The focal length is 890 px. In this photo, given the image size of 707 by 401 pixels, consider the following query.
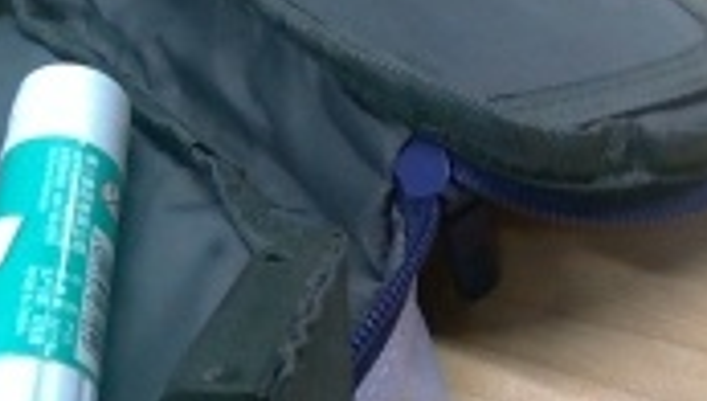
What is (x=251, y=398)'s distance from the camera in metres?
0.07

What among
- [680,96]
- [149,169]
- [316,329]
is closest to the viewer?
[316,329]

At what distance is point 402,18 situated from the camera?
0.611ft

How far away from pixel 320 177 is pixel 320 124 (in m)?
0.01

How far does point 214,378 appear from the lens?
0.07m

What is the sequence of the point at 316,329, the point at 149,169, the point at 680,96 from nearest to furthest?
the point at 316,329
the point at 680,96
the point at 149,169

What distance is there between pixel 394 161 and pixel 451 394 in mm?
47

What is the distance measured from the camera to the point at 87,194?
7.60 inches

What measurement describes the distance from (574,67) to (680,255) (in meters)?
0.05

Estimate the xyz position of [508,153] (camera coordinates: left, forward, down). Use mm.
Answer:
(-27, 152, -8)

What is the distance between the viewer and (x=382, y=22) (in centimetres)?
18.5

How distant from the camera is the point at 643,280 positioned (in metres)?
0.18

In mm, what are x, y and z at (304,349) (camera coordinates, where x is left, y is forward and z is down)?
(4, 79, 13)

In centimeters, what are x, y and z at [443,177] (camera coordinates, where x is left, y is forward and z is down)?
(-1.6, 15.6, -0.4)

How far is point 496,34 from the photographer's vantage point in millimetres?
181

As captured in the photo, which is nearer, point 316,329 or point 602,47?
point 316,329

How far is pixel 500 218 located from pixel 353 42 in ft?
0.17

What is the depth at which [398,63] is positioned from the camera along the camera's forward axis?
0.17 m

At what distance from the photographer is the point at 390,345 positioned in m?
0.14

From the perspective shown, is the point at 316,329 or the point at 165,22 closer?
the point at 316,329

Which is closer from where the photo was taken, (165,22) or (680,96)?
(680,96)

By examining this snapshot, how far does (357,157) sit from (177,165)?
6.3 centimetres
